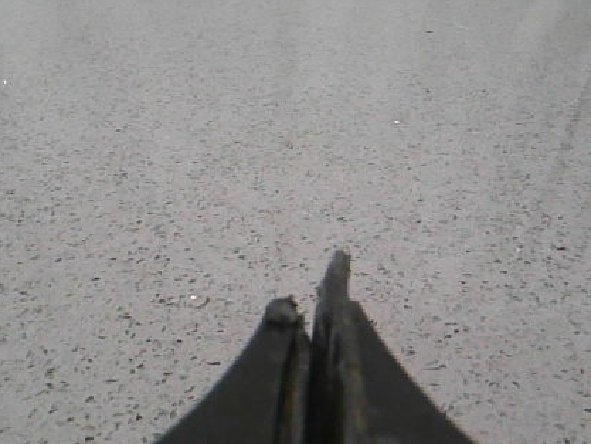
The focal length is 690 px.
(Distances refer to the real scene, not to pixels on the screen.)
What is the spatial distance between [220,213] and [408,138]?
127 millimetres

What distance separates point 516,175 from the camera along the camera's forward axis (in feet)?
1.11

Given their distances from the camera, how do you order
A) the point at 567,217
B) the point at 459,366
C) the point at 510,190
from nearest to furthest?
the point at 459,366
the point at 567,217
the point at 510,190

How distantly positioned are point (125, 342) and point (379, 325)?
8.4cm

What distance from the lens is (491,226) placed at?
297mm

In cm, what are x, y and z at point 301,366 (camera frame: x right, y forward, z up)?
(0.1, 10.7, -2.2)

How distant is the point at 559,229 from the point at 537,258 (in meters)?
0.03

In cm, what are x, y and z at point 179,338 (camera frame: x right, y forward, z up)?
(-3.8, 23.3, -3.8)

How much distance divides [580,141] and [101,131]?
10.39 inches

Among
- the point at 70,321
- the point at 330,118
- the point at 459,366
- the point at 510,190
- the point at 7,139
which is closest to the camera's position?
the point at 459,366

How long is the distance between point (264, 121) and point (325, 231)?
0.424 feet

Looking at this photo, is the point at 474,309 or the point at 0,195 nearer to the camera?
the point at 474,309

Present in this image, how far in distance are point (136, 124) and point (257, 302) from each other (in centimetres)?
18.5

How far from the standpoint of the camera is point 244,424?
0.255 feet

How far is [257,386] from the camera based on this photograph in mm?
87

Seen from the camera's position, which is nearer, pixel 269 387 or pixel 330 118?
pixel 269 387

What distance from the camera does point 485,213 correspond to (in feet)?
1.01

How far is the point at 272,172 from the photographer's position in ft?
1.12

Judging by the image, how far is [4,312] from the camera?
24.6cm

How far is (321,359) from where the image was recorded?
109 millimetres

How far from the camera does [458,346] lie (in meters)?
0.23

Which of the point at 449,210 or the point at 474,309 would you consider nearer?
the point at 474,309

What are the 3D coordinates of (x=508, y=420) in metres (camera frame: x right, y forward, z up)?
(0.061, 0.201, -0.057)
